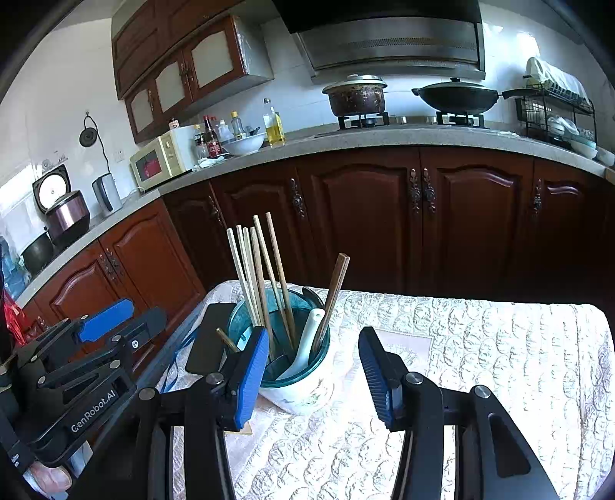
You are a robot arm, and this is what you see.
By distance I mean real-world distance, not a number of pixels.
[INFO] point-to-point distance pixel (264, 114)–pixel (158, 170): 74.4 centimetres
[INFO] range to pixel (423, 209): 66.5 centimetres
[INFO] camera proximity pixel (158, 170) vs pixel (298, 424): pixel (298, 424)
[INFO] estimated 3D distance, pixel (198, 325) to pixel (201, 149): 108.2 centimetres
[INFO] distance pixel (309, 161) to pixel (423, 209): 39.0 centimetres
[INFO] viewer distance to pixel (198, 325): 45.6 centimetres
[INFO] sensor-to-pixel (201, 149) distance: 108.8 centimetres
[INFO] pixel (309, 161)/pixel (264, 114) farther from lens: pixel (264, 114)
